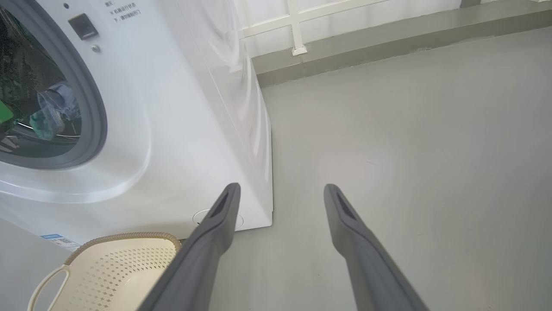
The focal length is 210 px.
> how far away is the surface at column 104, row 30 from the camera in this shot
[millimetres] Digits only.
211
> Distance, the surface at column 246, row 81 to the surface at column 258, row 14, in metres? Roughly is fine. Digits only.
0.54
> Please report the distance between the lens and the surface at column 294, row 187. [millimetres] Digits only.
547
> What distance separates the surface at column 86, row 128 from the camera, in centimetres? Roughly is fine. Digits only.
29
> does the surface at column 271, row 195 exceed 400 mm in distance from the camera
Yes.
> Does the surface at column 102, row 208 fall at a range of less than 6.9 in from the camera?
No.
